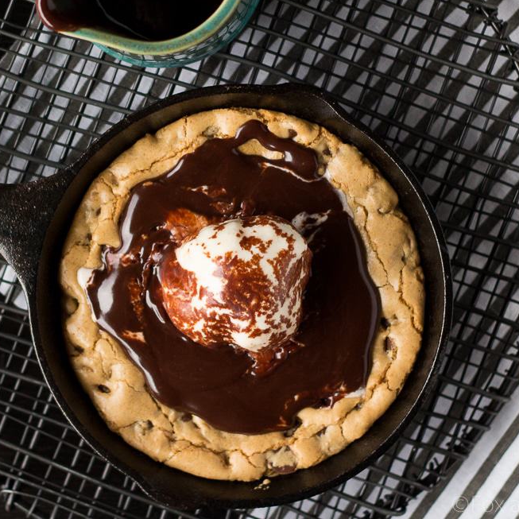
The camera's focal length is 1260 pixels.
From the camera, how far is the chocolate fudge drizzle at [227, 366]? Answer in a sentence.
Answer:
It's about 49.2cm away.
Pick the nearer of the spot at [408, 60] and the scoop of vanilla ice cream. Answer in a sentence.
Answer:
That's the scoop of vanilla ice cream.
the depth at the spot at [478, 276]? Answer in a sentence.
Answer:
That's 54.3cm.
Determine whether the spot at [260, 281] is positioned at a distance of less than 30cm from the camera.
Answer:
Nope
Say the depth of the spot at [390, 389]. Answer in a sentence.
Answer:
The depth is 49.5cm.
